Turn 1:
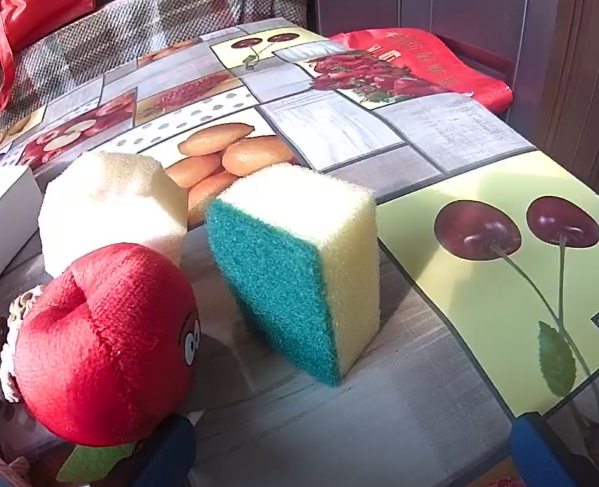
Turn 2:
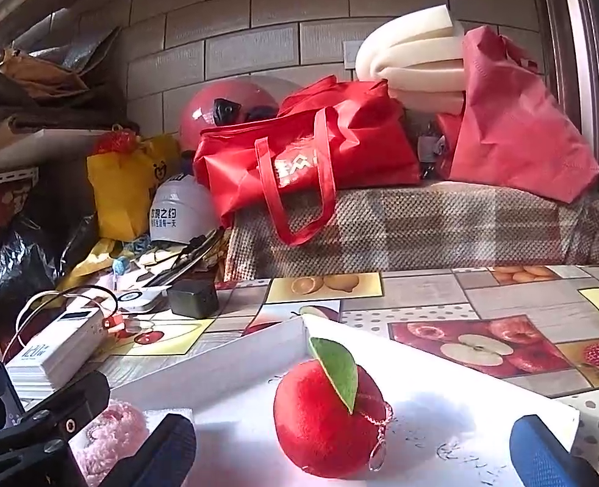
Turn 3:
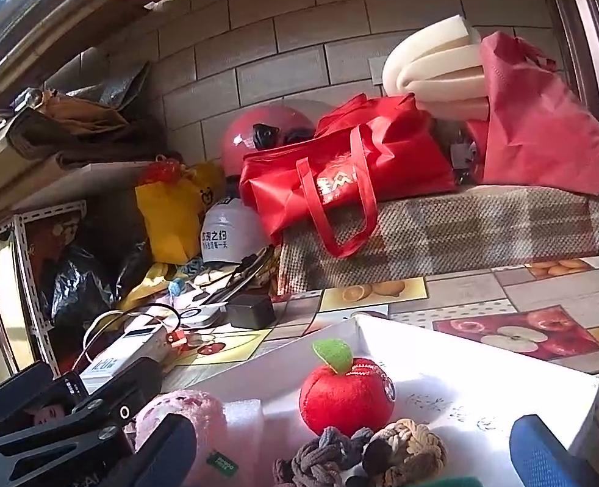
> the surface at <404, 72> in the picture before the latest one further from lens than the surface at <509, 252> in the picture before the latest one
yes
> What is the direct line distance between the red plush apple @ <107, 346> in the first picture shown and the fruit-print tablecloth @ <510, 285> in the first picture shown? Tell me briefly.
Roughly 14.0 cm in a straight line.
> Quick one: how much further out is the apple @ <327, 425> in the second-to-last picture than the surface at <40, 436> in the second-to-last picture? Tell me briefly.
Roughly 8.3 cm.
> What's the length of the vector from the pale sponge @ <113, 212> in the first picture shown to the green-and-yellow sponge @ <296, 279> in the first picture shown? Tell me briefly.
roughly 7.1 cm
